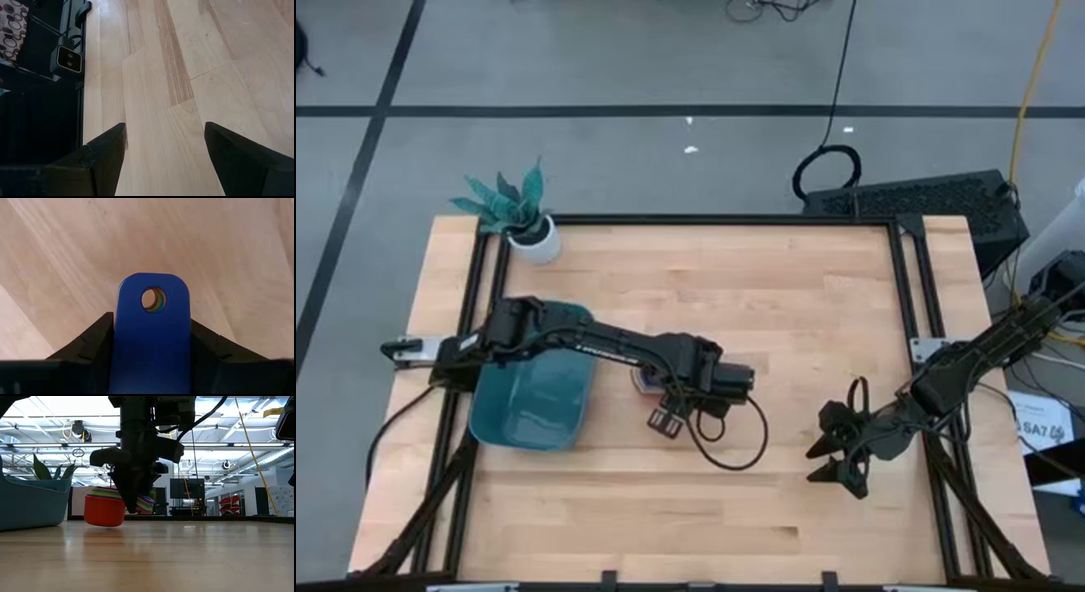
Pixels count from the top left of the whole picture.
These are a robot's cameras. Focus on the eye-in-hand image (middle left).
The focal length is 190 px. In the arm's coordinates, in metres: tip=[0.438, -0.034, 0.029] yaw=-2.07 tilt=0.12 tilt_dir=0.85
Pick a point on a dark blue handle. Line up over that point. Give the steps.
Dark blue handle: pixel (131, 328)
Where the gripper would land: (144, 323)
Gap right in the picture: about -0.004 m
Gap up in the picture: about 0.012 m (measured in the arm's xy plane; from this camera angle, the point appears below the landing spot)
Picture right, in the arm's axes = (cos(yaw), sin(yaw)) = (cos(-2.07), sin(-2.07)) = (-0.479, -0.878)
Picture up, in the arm's axes = (-sin(yaw), cos(yaw)) = (0.878, -0.479)
Move = gap right * picture right + gap up * picture up = -0.004 * (-0.479, -0.878) + 0.012 * (0.878, -0.479) = (0.012, -0.002) m
Target = tip + move = (0.438, -0.034) + (0.012, -0.002) = (0.450, -0.036) m
Distance to move = sqrt(0.012^2 + (-0.002)^2) = 0.012 m
Lined up before the move (within 0.02 m)? 0.012 < 0.02, so yes
